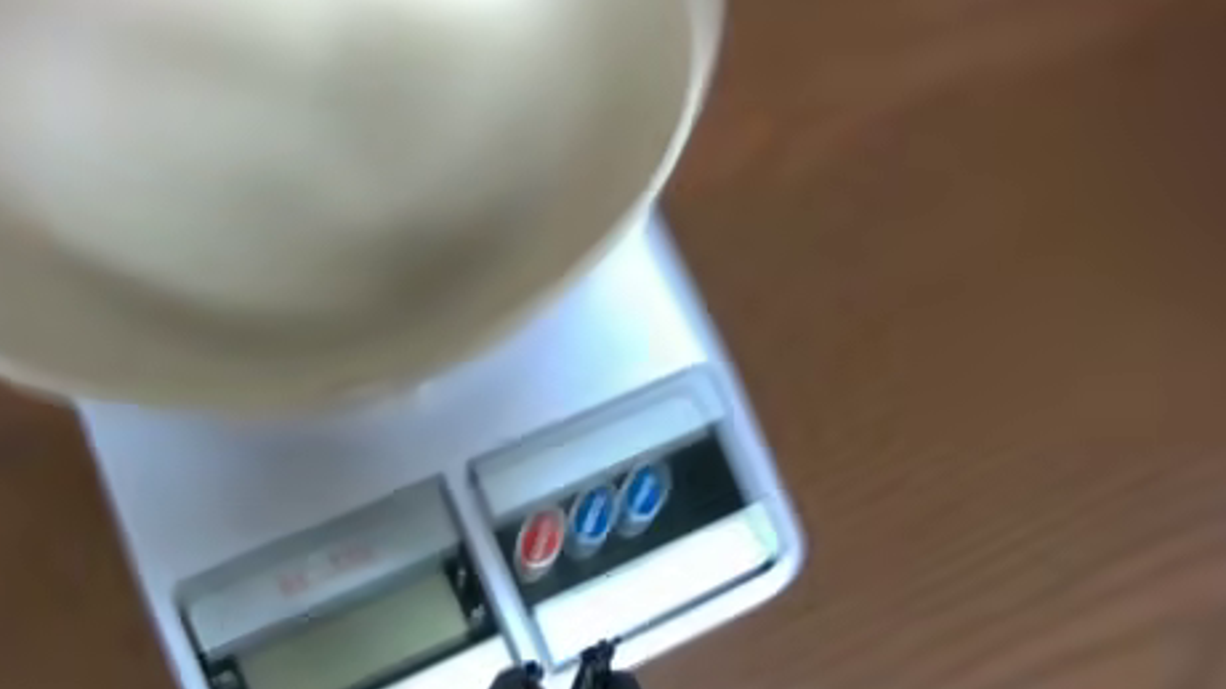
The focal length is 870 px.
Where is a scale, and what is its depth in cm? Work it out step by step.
Location: (703, 360)
Edges: (157, 629), (744, 399)
Apparent span = √((744 − 157)² + (629 − 399)²) = 630 px
Physical span ≈ 15.4 cm
Depth = focal length × physical span / apparent span = 870 × 15.4 / 630 = 21.3 cm
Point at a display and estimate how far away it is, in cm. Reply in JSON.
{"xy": [352, 634], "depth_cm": 20.6}
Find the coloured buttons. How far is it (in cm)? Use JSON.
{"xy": [591, 514], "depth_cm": 21.9}
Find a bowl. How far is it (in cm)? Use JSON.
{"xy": [245, 283], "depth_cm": 20.3}
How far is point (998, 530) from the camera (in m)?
0.252
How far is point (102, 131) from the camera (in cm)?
20.3
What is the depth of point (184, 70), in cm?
20.9
